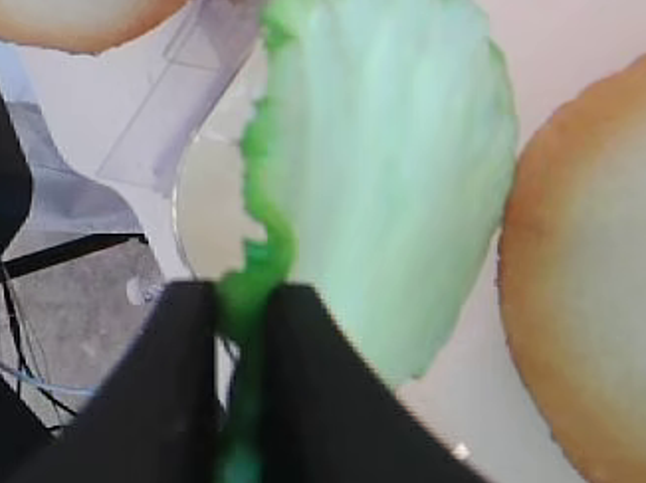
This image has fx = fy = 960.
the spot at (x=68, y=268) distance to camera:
1836 millimeters.
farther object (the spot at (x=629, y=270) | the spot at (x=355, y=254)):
The spot at (x=629, y=270).
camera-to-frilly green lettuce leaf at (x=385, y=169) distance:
151 millimeters.
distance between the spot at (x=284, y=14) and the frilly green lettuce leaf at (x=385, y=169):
34 millimeters.
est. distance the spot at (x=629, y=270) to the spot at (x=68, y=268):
1726 millimeters.
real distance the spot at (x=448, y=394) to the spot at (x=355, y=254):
108 millimeters.
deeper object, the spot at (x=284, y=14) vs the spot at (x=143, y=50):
The spot at (x=143, y=50).
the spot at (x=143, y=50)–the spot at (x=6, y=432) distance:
200 millimeters.
